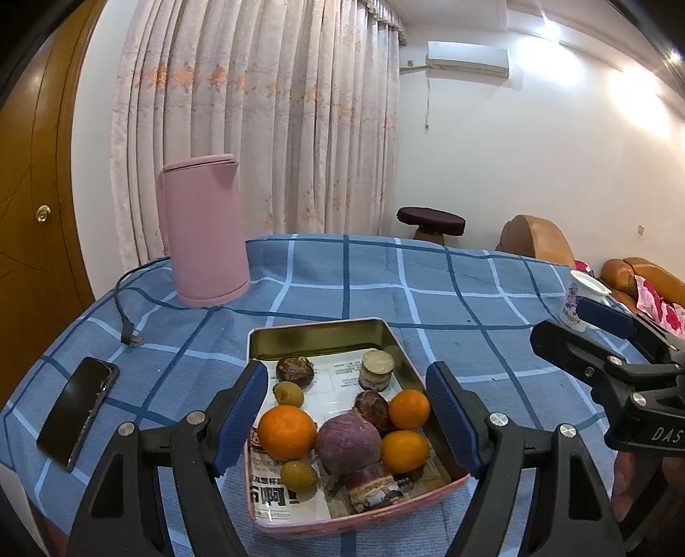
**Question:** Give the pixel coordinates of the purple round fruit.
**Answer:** <348, 446>

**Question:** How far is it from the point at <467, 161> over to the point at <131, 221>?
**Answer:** roughly 2.6m

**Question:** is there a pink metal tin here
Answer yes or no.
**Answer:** yes

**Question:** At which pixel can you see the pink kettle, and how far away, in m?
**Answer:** <201, 232>, 0.3m

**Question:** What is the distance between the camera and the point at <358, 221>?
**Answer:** roughly 2.2m

